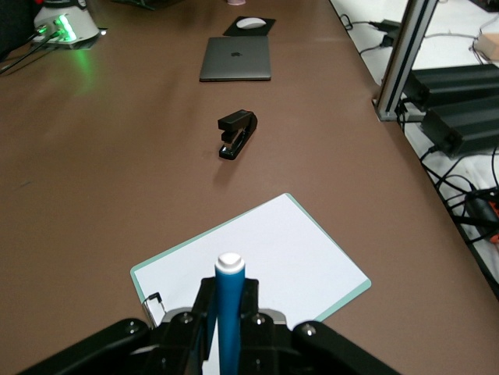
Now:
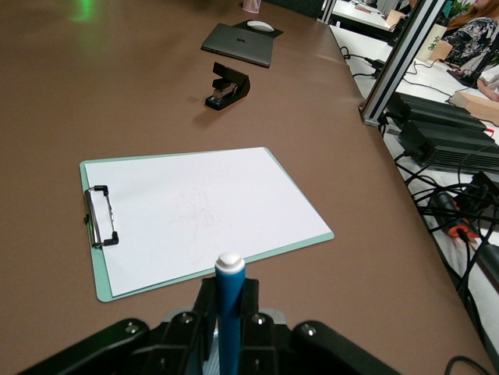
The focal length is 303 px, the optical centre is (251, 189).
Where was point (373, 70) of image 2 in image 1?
[381, 36]
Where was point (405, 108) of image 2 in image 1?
[423, 89]
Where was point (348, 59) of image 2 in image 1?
[350, 31]
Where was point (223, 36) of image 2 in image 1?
[217, 56]
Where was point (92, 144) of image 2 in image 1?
[133, 244]
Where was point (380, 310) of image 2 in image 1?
[428, 359]
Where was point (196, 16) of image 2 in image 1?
[186, 35]
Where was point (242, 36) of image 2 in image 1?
[236, 47]
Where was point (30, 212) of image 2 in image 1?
hidden
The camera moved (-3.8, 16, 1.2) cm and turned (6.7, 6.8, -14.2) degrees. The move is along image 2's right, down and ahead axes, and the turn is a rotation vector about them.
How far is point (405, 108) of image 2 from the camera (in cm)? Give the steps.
Same point in image 1: (423, 89)
Lens distortion: small
With the camera's turn undone = (423, 89) rotated by (-6.7, -6.8, 14.2) degrees = (388, 168)
Disparity in y = 168 − 108 = 60 px
Pixels from centre = 168 − 189 = -21 px
Depth = (focal length × move down − pixels from centre × move ahead) / disparity = (303 × 16 − (-21) × 1.2) / 60 = (4848 − (-25.2)) / 60 = 4873.2 / 60 = 81.2 cm
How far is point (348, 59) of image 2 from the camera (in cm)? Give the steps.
Same point in image 1: (350, 31)
Lens distortion: small
With the camera's turn undone = (350, 31) rotated by (-6.7, -6.8, 14.2) degrees = (337, 100)
Disparity in y = 100 − 59 = 41 px
Pixels from centre = 100 − 189 = -89 px
Depth = (focal length × move down − pixels from centre × move ahead) / disparity = (303 × 16 − (-89) × 1.2) / 41 = (4848 − (-106.8)) / 41 = 4954.8 / 41 = 120.8 cm
